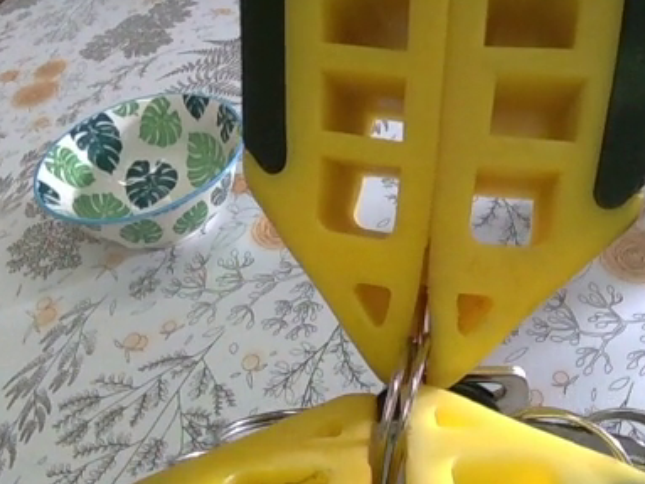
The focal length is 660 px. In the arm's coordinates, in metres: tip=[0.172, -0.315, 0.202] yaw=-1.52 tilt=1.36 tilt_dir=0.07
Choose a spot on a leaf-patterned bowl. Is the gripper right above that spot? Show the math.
Leaf-patterned bowl: pixel (140, 172)
Spot straight below the gripper: (388, 421)
Error right in the image: about -0.179 m
Error up in the image: about 0.291 m
Image right, in the arm's axes = (cos(yaw), sin(yaw)) = (cos(-1.52), sin(-1.52)) = (0.051, -0.999)
Image up, in the arm's axes = (-sin(yaw), cos(yaw)) = (0.999, 0.051)
Move = error right * image right + error up * image up = -0.179 * (0.051, -0.999) + 0.291 * (0.999, 0.051) = (0.282, 0.194) m
Target = tip + move = (0.172, -0.315) + (0.282, 0.194) = (0.454, -0.121) m
Length of the move = sqrt(0.282^2 + 0.194^2) = 0.342 m
Lined up (within 0.02 m)? 0.342 >= 0.02, so no
